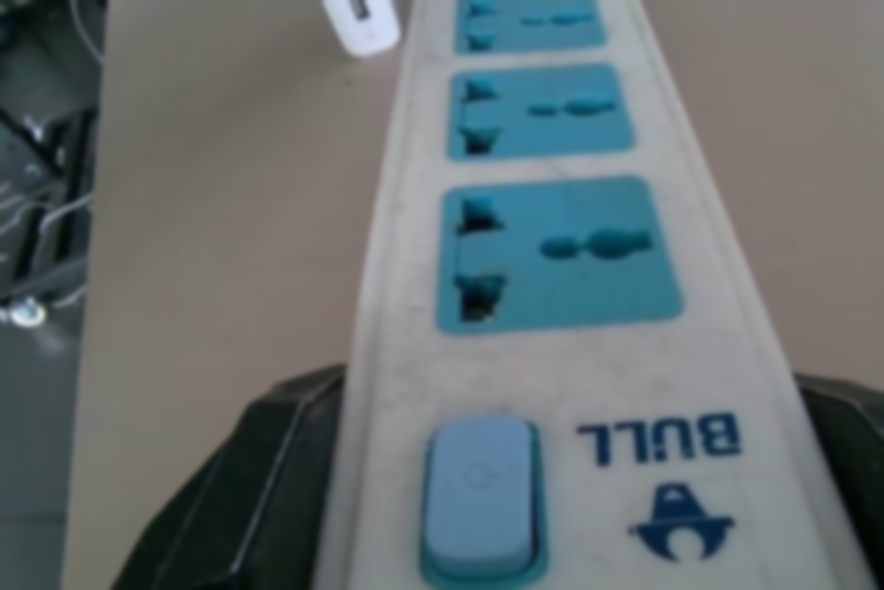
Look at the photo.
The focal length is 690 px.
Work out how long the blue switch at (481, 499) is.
17 millimeters.
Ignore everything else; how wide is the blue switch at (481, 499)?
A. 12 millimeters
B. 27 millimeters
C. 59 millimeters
A
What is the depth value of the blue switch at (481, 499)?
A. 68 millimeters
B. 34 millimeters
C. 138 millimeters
A
